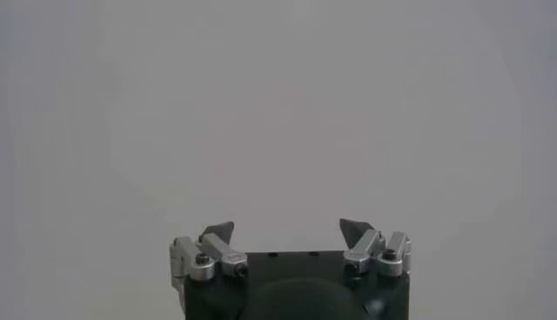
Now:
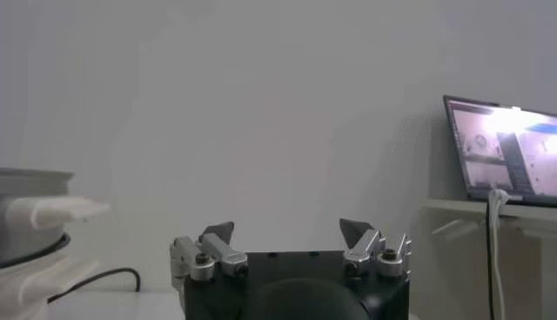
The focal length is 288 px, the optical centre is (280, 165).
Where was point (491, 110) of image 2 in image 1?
out of view
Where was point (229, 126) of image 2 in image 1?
hidden
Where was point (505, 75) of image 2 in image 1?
out of view
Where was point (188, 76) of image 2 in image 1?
[286, 215]
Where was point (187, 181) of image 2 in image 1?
out of view
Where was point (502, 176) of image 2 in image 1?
out of view
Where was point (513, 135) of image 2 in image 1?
out of view
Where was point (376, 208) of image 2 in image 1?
out of view
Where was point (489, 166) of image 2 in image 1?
out of view
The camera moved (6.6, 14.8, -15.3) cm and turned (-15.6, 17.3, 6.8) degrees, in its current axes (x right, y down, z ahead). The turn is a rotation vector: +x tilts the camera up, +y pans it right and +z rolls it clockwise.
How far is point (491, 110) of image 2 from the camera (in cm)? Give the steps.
In image 1: out of view, so can't triangulate
Estimated depth ≈ 74.6 cm
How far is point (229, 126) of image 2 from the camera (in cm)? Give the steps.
In image 1: hidden, so can't triangulate
Estimated depth ≈ 61.5 cm
